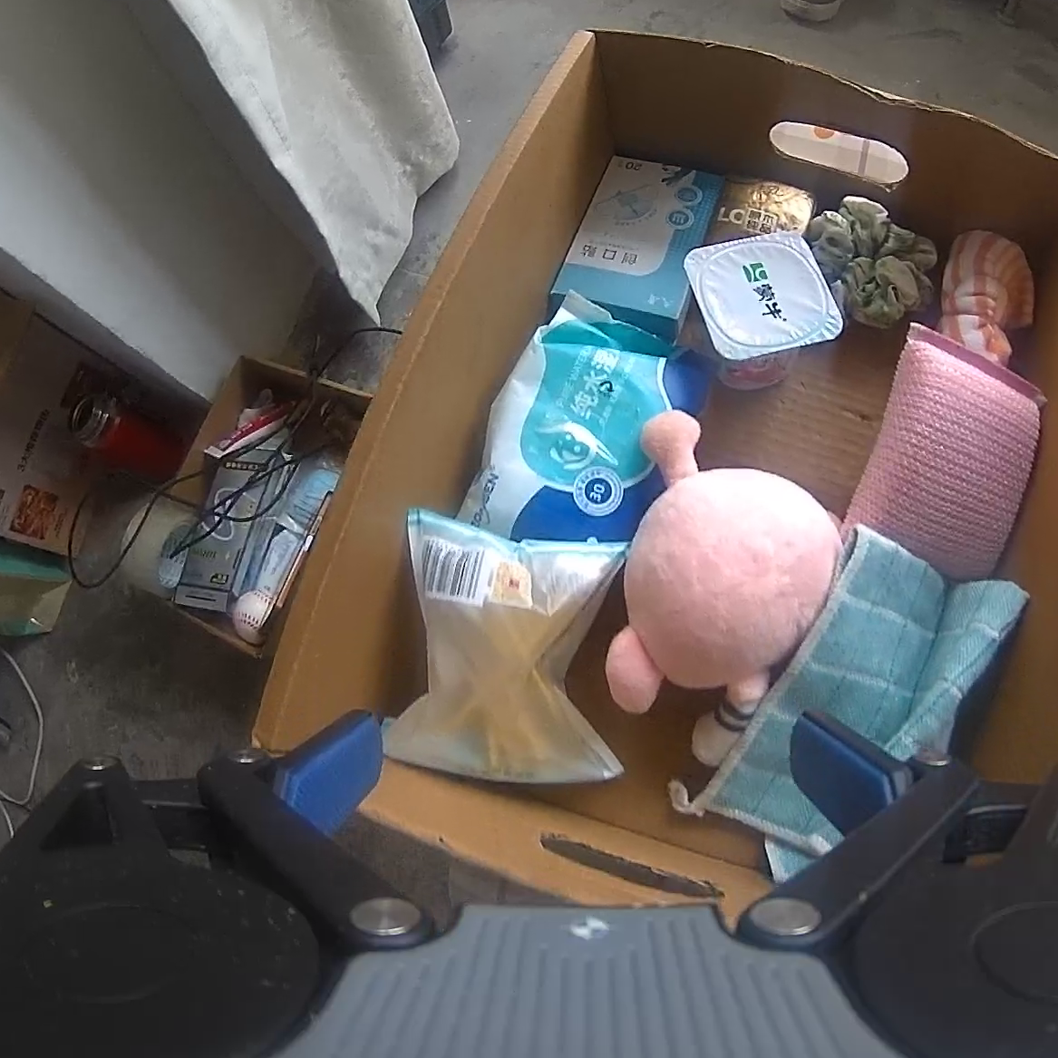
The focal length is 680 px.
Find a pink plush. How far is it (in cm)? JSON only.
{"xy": [731, 569], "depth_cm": 25.5}
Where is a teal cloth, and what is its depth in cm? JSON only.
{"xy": [880, 660], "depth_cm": 28.3}
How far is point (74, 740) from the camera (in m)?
0.786
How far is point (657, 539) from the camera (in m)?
0.270
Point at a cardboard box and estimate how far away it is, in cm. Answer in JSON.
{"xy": [436, 451], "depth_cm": 28.6}
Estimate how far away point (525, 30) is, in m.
0.984
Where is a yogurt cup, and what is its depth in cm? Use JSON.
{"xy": [762, 302], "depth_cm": 29.4}
